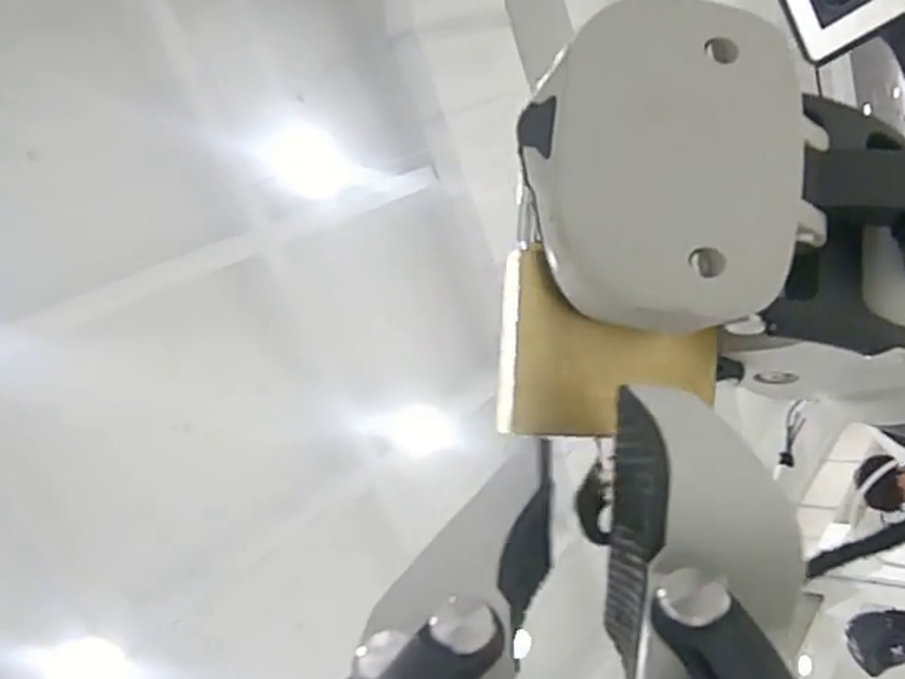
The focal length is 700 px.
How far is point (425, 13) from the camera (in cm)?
373.5
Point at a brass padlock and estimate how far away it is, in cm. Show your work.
Location: (565, 362)
Endpoints: (503, 337), (715, 349)
Size in the image = √((715 - 503)² + (349 - 337)²) = 212 px
True size ≈ 3.9 cm
Depth = focal length × true size / size in the image = 700 × 3.9 / 212 = 12.9 cm
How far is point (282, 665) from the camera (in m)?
3.56
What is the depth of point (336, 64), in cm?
357.9
